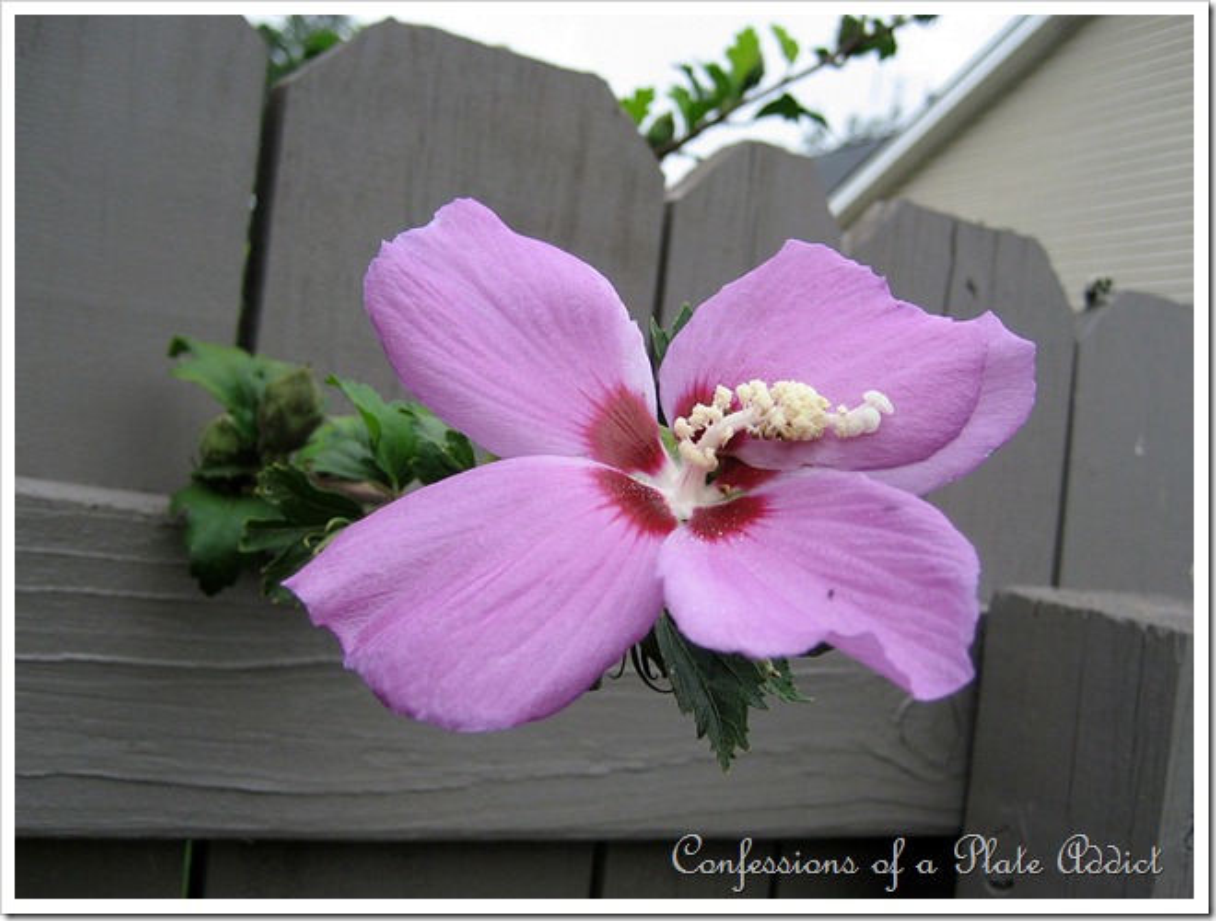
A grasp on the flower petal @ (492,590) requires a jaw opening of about four centimetres.
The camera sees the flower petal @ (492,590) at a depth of twenty-one centimetres.
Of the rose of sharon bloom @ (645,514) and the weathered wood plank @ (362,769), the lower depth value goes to the rose of sharon bloom.
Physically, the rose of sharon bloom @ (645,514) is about eleven centimetres in length.
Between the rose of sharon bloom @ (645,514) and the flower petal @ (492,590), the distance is three centimetres.
